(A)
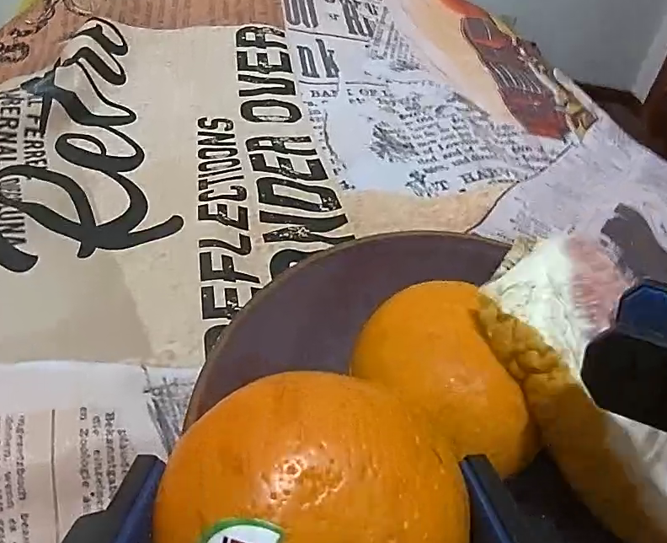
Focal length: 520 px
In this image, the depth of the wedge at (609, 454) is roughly 0.109 meters.
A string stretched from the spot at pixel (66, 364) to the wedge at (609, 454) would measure 0.158 meters.
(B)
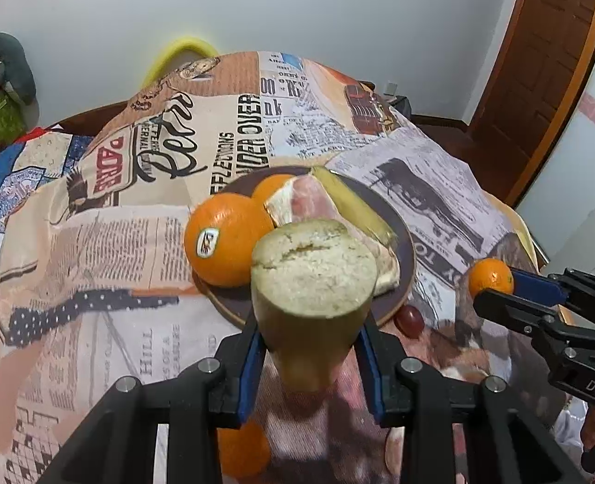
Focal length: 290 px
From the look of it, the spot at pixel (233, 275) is 0.187 meters from the camera.
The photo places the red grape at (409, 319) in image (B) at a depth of 0.197 meters.
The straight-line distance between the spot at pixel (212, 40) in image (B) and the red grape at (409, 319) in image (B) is 1.460 meters.
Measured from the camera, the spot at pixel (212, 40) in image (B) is 1.092 meters away.
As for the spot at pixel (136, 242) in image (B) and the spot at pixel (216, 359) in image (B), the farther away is the spot at pixel (136, 242) in image (B).
